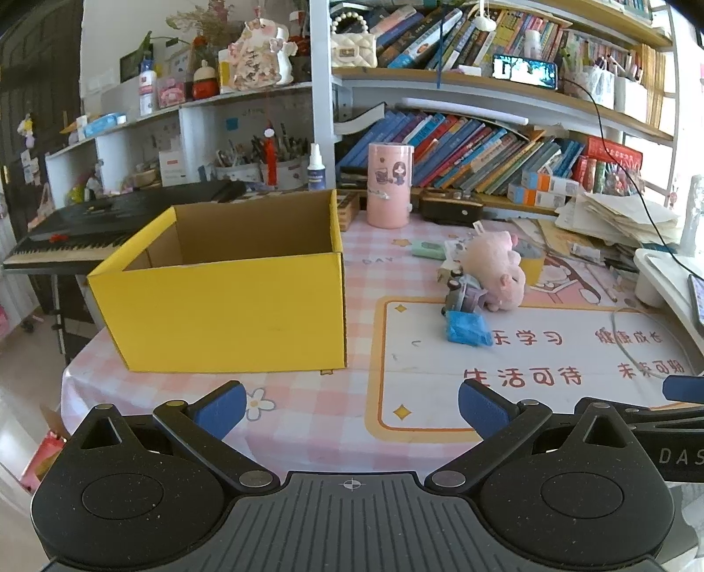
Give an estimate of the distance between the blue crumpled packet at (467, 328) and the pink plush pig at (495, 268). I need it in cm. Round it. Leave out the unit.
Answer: 10
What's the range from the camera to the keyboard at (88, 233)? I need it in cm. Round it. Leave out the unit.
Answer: 65
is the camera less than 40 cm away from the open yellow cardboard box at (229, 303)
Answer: yep
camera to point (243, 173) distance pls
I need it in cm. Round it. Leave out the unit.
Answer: 84
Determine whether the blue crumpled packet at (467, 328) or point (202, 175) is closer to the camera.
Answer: blue crumpled packet at (467, 328)
